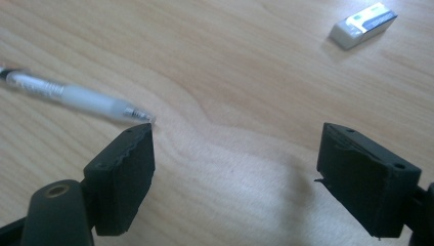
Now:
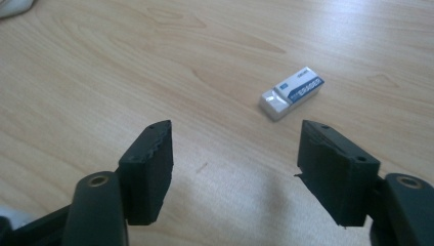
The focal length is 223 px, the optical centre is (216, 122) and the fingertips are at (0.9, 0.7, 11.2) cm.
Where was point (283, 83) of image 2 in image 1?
[356, 14]
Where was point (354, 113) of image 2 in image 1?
[424, 48]
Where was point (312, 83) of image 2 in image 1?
[385, 16]
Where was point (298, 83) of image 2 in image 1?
[371, 16]
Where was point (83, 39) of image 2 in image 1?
out of view
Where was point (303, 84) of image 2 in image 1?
[376, 17]
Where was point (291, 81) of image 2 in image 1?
[364, 14]
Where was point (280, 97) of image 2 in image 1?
[354, 26]
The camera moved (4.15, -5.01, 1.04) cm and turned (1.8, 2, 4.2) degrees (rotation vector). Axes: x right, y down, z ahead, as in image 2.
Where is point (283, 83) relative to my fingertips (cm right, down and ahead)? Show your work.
Match in image 1: (356, 14)
Lens distortion: small
Corrected for the turn = (356, 14) rotated by (-1.8, -2, -4.2) degrees = (336, 15)
Disparity in y = 15 - 83 = -68 px
Pixels from centre = 15 - 122 = -107 px
Depth = (focal length * move down - pixels from centre * move ahead) / disparity = (223 * (-5.01) - (-107) * 1.04) / (-68) = (-1117.23 - (-111.28)) / (-68) = -1005.95 / (-68) = 14.8 cm
Right of the camera = (x - centre x) * depth / focal length = (283 - 216) * 14.8 / 223 = 4.4 cm
Down from the camera = (y - centre y) * depth / focal length = (83 - 122) * 14.8 / 223 = -2.6 cm
Offset = (right, down, depth) - fingertips = (4.4, -2.6, 14.8) - (0.9, 0.7, 11.2) = (3.5, -3.3, 3.6) cm
Between the fingers? no
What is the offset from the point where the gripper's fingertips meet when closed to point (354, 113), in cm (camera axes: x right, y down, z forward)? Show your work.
Match in image 1: (424, 48)
Lens distortion: small
Corrected for the turn = (424, 48) rotated by (-1.8, -2, -4.2) degrees = (402, 44)
Disparity in y = 44 - 113 = -69 px
Pixels from centre = 44 - 122 = -78 px
Depth = (focal length * move down - pixels from centre * move ahead) / disparity = (223 * (-5.01) - (-78) * 1.04) / (-69) = (-1117.23 - (-81.12)) / (-69) = -1036.11 / (-69) = 15.0 cm
Right of the camera = (x - centre x) * depth / focal length = (354 - 216) * 15.0 / 223 = 9.3 cm
Down from the camera = (y - centre y) * depth / focal length = (113 - 122) * 15.0 / 223 = -0.6 cm
Offset = (right, down, depth) - fingertips = (9.3, -0.6, 15.0) - (0.9, 0.7, 11.2) = (8.4, -1.3, 3.8) cm
Between the fingers? no
